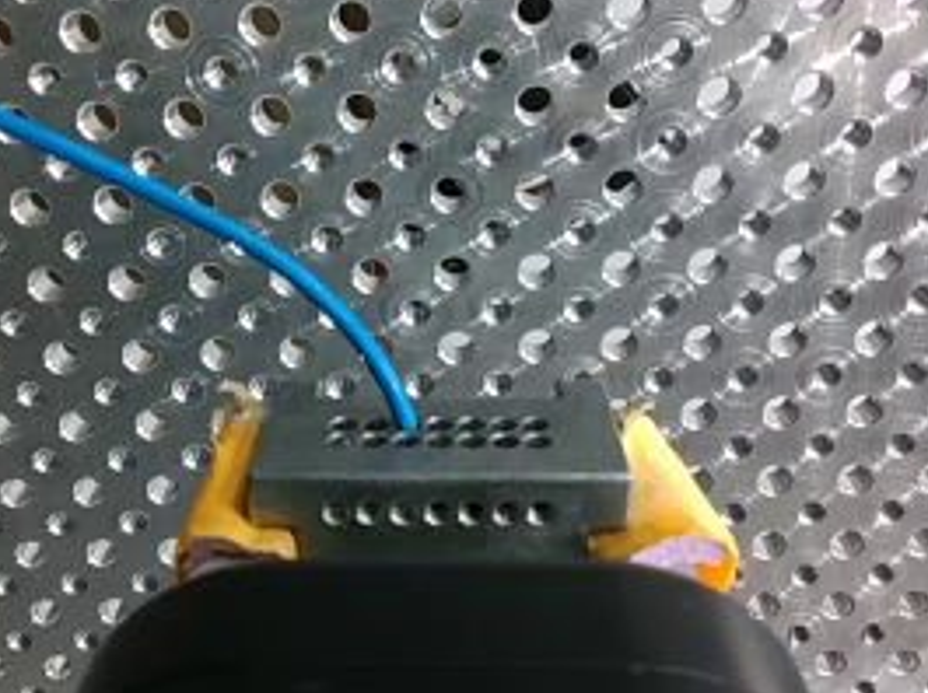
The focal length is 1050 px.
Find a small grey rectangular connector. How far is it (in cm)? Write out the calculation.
Pixel: (492, 484)
Edges: (253, 470), (628, 470)
Apparent span = 628 - 253 = 375 px
Real span: about 4.3 cm
Distance = focal length * real span / apparent span = 1050 * 4.3 / 375 = 12.0 cm
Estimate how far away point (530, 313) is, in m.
0.258
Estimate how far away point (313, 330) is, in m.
0.262
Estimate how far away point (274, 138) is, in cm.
24.3
